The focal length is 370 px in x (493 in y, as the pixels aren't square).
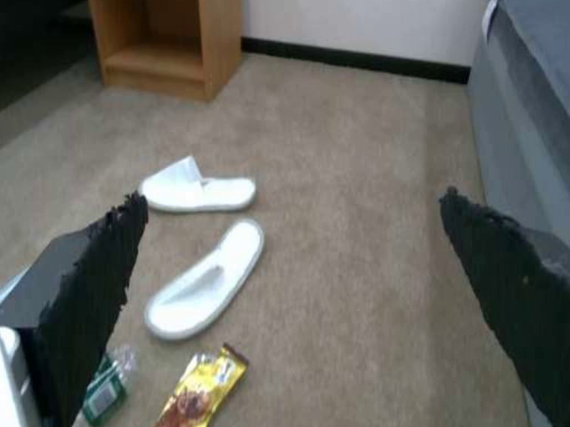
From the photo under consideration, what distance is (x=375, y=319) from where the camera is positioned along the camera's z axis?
631 millimetres

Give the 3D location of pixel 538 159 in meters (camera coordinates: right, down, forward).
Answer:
(0.373, -0.060, 0.550)

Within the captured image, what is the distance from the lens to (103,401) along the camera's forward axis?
0.466 meters

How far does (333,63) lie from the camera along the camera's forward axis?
139.5 centimetres

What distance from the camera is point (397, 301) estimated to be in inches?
25.99

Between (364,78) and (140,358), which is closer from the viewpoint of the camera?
(140,358)

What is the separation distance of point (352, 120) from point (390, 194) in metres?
0.304

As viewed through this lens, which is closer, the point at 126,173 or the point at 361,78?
the point at 126,173

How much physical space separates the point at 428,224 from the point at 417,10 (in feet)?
2.304

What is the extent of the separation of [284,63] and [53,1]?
79.0 centimetres

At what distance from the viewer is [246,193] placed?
80.5cm

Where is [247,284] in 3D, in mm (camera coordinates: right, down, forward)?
(-71, 99, 670)

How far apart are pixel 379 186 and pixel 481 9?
26.49 inches

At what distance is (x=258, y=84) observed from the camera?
1267mm

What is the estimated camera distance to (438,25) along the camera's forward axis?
4.072 feet

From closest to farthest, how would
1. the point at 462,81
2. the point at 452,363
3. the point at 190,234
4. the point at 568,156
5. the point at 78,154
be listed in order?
the point at 568,156 → the point at 452,363 → the point at 190,234 → the point at 78,154 → the point at 462,81

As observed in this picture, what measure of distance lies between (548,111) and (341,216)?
392 mm

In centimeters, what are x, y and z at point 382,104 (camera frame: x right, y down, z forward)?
(31.4, -26.6, 118.4)

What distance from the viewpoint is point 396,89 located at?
4.135 ft

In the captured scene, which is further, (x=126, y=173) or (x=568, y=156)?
(x=126, y=173)

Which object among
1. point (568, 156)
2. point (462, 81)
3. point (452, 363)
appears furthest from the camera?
point (462, 81)

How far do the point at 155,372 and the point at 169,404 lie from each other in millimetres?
66

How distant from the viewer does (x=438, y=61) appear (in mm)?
1292
